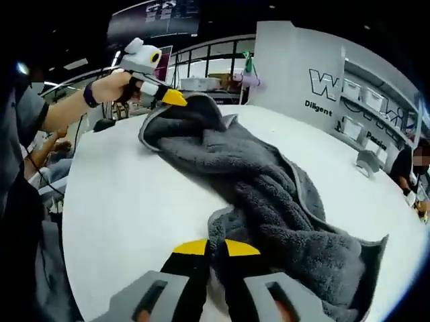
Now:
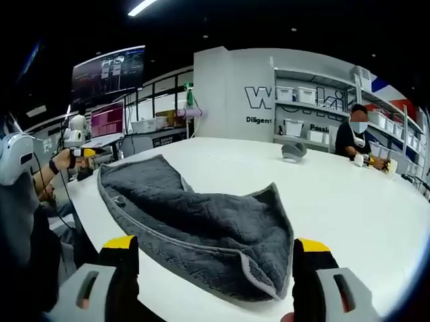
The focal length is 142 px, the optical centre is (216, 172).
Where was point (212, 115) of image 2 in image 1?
[270, 89]
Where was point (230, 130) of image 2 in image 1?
[286, 109]
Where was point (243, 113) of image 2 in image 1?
[303, 96]
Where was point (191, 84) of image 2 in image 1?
[251, 54]
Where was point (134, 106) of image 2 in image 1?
[186, 65]
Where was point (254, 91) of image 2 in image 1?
[319, 76]
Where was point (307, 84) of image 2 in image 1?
[373, 88]
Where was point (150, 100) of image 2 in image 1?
[204, 62]
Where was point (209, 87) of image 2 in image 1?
[272, 59]
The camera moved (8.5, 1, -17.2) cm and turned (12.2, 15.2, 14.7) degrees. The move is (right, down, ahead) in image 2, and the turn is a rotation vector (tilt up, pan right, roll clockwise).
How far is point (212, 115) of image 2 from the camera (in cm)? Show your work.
Same point in image 1: (270, 89)
Lens distortion: too large to triangulate
Depth ≈ 274.6 cm
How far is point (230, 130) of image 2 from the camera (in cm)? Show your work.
Same point in image 1: (286, 109)
Lens distortion: too large to triangulate
Depth ≈ 285.1 cm
